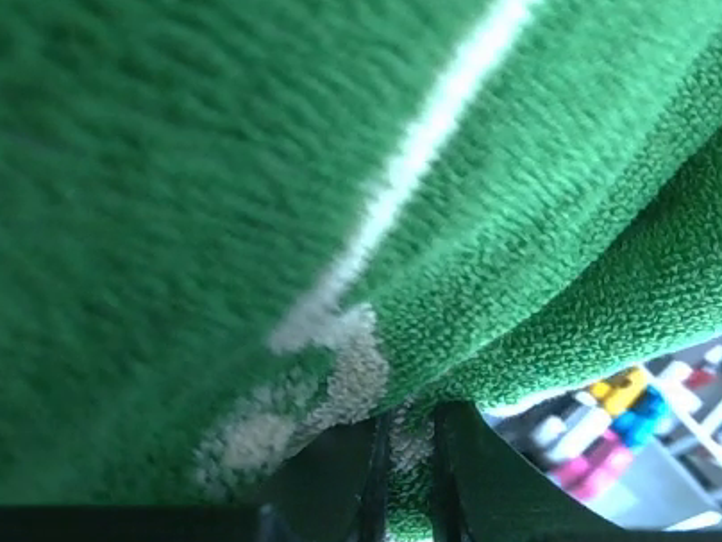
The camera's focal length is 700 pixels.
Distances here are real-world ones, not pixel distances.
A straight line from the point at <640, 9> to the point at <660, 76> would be 1.3 centimeters long.
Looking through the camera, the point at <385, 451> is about 9.4 centimeters away.
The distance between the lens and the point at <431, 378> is 10.7 centimeters.
